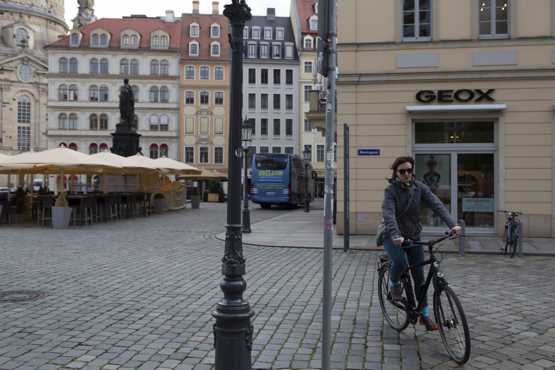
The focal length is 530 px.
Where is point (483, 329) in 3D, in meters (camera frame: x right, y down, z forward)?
(1.97, 1.39, 5.13)

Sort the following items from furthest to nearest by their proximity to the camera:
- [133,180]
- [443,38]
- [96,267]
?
[133,180] > [443,38] > [96,267]

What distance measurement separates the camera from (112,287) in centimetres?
726

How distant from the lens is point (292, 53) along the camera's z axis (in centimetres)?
6181

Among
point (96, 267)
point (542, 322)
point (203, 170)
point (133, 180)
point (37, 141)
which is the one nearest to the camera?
point (542, 322)

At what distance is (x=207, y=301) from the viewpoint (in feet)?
21.0

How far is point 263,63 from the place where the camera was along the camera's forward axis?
61125 mm

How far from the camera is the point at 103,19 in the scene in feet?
202

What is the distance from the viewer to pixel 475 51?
45.5 ft

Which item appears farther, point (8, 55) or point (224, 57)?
point (8, 55)

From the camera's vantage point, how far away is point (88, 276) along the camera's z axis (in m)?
8.06

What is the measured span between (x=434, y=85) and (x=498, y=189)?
313 centimetres

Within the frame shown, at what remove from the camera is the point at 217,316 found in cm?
387

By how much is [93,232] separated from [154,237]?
2320 mm

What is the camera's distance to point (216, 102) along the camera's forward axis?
6100cm

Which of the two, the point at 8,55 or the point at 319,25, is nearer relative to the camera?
the point at 319,25

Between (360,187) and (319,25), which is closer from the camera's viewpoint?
(319,25)

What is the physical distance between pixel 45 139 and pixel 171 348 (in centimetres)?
7529

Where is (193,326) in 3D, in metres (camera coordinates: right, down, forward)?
(-0.84, 1.40, 5.30)

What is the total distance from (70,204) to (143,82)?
143 ft

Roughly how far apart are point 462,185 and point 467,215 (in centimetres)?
80

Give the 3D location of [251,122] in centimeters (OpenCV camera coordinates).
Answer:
(-297, -714, 6075)

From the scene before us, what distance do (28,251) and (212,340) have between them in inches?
299
